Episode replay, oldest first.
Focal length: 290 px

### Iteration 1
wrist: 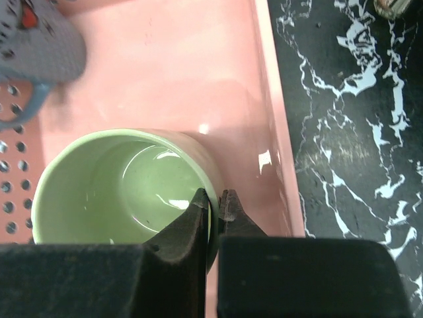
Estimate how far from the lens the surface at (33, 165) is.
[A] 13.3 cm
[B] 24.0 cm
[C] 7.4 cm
B
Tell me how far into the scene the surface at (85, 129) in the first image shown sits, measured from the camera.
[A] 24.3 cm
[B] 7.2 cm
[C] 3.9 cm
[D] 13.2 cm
A
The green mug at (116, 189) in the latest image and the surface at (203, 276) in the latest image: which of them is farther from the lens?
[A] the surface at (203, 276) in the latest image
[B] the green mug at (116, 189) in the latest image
B

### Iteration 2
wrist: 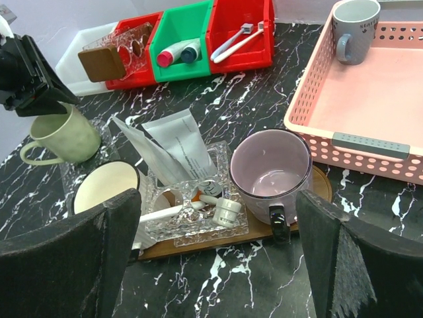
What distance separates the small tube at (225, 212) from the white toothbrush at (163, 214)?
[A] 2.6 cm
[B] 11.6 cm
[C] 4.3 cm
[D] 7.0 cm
D
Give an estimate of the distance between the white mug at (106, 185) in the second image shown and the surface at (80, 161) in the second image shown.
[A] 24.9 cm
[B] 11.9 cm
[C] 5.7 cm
A
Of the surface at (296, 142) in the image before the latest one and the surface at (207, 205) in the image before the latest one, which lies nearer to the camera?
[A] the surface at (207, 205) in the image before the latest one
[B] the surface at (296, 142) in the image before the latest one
A
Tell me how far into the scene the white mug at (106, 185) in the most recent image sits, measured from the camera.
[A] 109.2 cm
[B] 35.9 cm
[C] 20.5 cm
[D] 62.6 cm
B
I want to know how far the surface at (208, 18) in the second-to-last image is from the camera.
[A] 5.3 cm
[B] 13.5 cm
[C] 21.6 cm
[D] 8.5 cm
C
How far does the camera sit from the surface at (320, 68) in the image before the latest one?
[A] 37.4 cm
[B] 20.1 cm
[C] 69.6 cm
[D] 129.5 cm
B
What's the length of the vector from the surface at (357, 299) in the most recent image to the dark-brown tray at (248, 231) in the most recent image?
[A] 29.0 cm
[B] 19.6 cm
A
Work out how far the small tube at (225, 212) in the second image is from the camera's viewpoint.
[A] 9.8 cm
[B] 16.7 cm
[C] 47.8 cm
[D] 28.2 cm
D
